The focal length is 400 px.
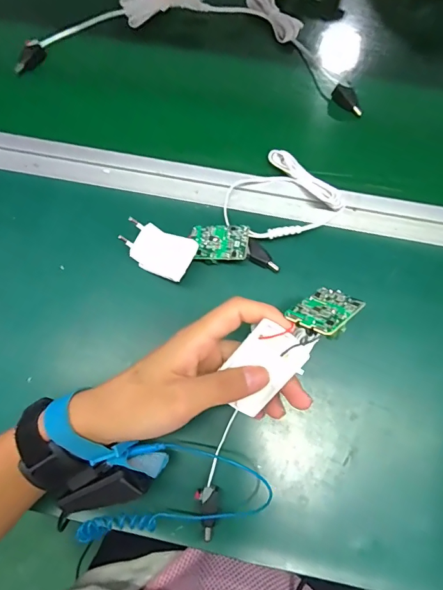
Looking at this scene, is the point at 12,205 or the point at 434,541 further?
the point at 12,205

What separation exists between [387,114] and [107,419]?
971 mm

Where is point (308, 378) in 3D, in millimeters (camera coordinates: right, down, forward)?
(77, 74, 355)

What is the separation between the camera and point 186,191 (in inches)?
15.85

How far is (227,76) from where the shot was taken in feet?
2.035

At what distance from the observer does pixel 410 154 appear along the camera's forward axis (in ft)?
3.149

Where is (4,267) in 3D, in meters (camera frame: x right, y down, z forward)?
(-0.245, -0.031, 0.458)

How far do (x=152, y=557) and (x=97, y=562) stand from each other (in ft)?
0.259

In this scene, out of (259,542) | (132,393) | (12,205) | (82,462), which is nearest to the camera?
(132,393)

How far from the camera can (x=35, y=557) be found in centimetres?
95.9

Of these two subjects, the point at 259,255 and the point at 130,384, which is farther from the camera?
the point at 259,255

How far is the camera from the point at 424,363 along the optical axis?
1.168ft

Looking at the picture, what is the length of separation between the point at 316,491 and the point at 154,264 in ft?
0.771

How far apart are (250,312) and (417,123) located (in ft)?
2.920

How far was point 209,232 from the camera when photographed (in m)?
0.375

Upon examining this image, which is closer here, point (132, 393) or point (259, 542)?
point (132, 393)

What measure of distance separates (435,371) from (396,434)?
0.065m

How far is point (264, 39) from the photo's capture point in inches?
22.48

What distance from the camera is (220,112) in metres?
0.664

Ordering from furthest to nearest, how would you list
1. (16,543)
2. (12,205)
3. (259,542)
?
(16,543), (12,205), (259,542)

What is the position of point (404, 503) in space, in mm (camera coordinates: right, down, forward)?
(153, 174, 334)

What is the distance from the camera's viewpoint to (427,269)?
1.235 ft

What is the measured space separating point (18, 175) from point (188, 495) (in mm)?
352
